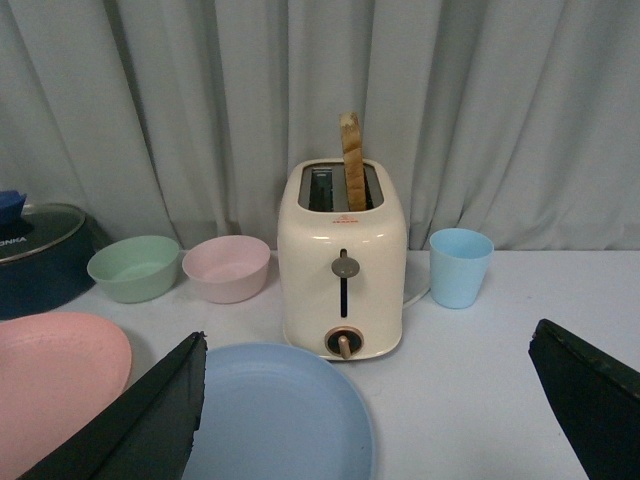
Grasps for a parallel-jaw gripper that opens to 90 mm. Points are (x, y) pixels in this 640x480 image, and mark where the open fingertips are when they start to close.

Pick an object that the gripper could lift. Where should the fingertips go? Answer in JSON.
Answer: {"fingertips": [[418, 264], [493, 282]]}

